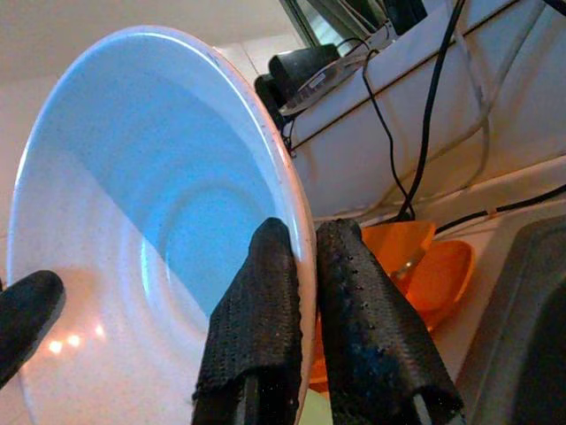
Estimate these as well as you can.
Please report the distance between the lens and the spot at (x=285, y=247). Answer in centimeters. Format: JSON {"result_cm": 7.8}
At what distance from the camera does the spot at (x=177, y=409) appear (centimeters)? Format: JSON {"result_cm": 14.9}
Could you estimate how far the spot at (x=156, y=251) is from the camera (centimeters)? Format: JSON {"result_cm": 18.2}
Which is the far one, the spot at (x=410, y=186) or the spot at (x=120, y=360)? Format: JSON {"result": "spot at (x=410, y=186)"}
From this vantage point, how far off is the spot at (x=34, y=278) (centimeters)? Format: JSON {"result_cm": 17.4}
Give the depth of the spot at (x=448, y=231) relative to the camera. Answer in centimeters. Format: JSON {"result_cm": 44.8}
